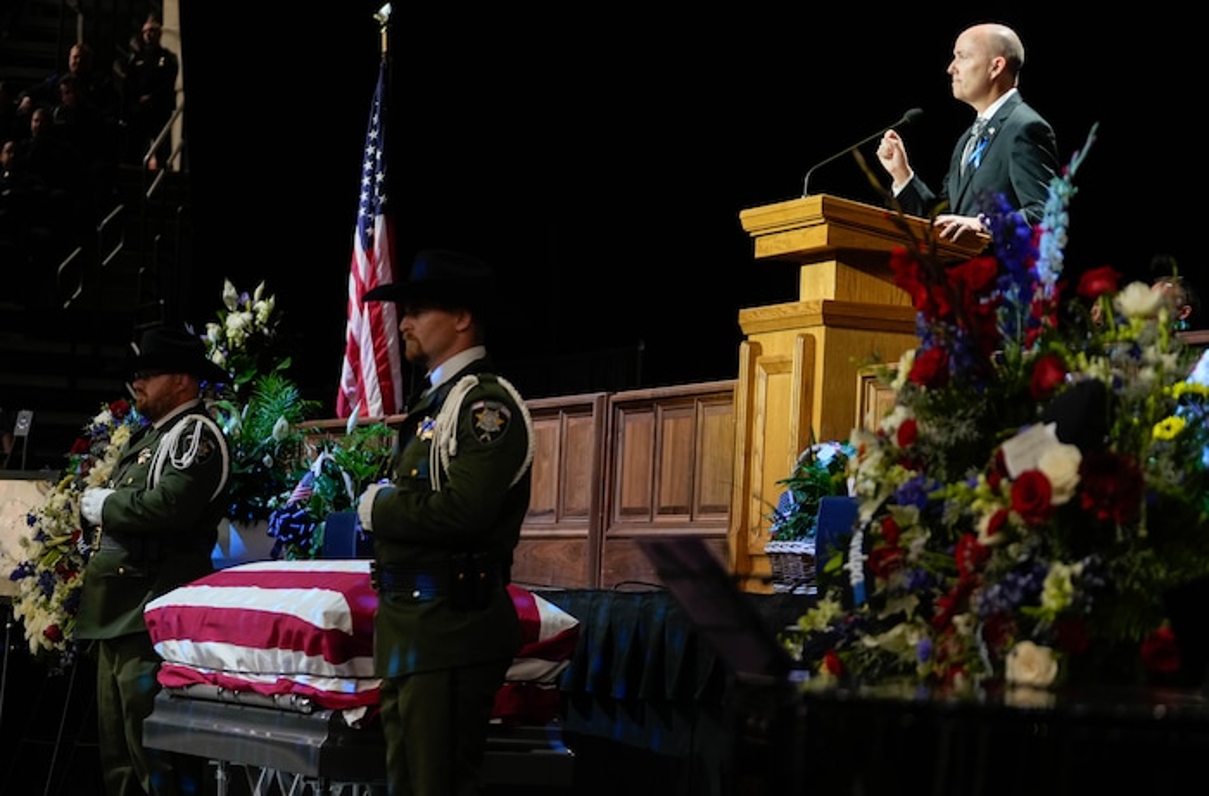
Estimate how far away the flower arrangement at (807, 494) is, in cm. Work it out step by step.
Endpoints: (847, 441), (770, 540)
True size ≈ 31.2 cm
Apparent size = sqrt((847 - 770)^2 + (540 - 441)^2) = 125 px
Focal length ≈ 3840 px
Depth = focal length * true size / apparent size = 3840 * 31.2 / 125 = 958.5 cm
